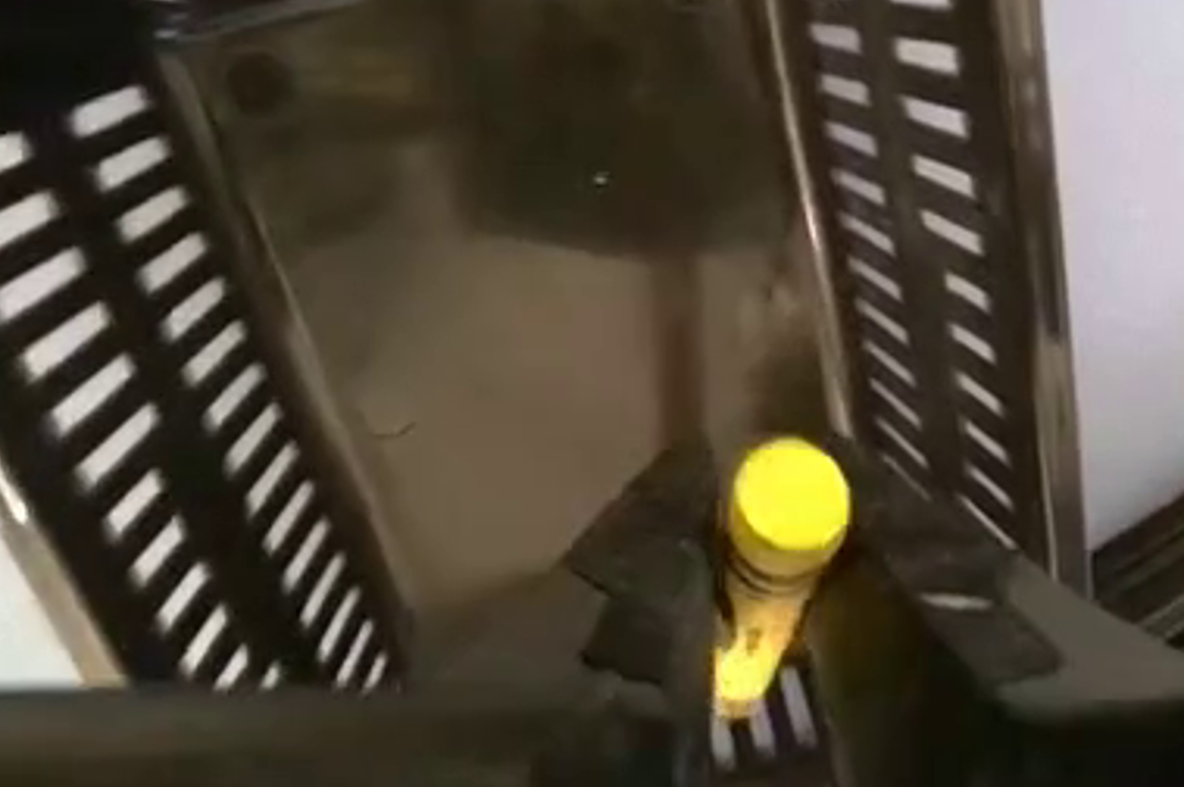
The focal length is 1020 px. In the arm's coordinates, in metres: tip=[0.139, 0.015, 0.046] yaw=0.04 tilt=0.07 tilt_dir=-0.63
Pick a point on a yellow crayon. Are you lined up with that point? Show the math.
Yellow crayon: at (773, 544)
Where the gripper would land: (722, 298)
Error right in the picture: about -0.004 m
Error up in the picture: about 0.013 m (measured parallel to the ground, though from here the point appears below the landing spot)
Picture right, in the arm's axes = (cos(yaw), sin(yaw)) = (cos(0.04), sin(0.04)) = (0.999, 0.040)
Picture up, in the arm's axes = (-sin(yaw), cos(yaw)) = (-0.040, 0.999)
Move = error right * picture right + error up * picture up = -0.004 * (0.999, 0.040) + 0.013 * (-0.040, 0.999) = (-0.005, 0.013) m
New position = tip + move = (0.139, 0.015) + (-0.005, 0.013) = (0.134, 0.028) m
Length of the move = sqrt((-0.005)^2 + 0.013^2) = 0.014 m
Lined up (within 0.02 m)? 0.014 < 0.02, so yes
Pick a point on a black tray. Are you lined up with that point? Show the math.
Black tray: at (482, 220)
Where the gripper would land: (722, 298)
Error right in the picture: about -0.035 m
Error up in the picture: about 0.013 m
Picture right, in the arm's axes = (cos(yaw), sin(yaw)) = (cos(0.04), sin(0.04)) = (0.999, 0.040)
Picture up, in the arm's axes = (-sin(yaw), cos(yaw)) = (-0.040, 0.999)
Move = error right * picture right + error up * picture up = -0.035 * (0.999, 0.040) + 0.013 * (-0.040, 0.999) = (-0.035, 0.012) m
New position = tip + move = (0.139, 0.015) + (-0.035, 0.012) = (0.104, 0.027) m
Length of the move = sqrt((-0.035)^2 + 0.012^2) = 0.037 m
Lined up (within 0.02 m)? 0.037 >= 0.02, so no
